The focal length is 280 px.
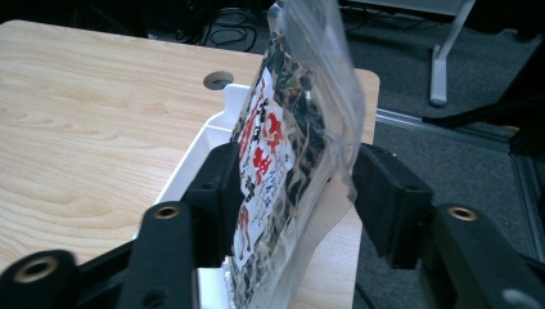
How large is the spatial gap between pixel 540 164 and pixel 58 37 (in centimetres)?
153.0

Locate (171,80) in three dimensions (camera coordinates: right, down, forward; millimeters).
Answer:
(-164, -120, 455)

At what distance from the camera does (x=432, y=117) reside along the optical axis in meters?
1.172

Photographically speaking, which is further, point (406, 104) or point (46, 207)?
point (406, 104)

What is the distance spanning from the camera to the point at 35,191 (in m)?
0.336

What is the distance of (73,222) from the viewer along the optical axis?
310 mm

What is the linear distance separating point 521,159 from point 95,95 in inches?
54.38

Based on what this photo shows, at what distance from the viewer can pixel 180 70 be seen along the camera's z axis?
1.549 feet

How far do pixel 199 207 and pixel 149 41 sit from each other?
553 millimetres

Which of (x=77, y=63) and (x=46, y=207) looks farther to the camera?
(x=77, y=63)

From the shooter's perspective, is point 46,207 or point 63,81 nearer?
point 46,207

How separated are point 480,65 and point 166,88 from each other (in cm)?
160.4

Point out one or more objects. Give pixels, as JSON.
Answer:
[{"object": "bag", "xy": [289, 148]}]

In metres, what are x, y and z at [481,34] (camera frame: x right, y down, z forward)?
(1.195, -0.685, 1.582)

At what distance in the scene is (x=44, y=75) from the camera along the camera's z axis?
0.479 meters

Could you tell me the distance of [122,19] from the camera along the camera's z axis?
1422mm

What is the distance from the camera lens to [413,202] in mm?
72

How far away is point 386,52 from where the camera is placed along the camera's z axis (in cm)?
150.2
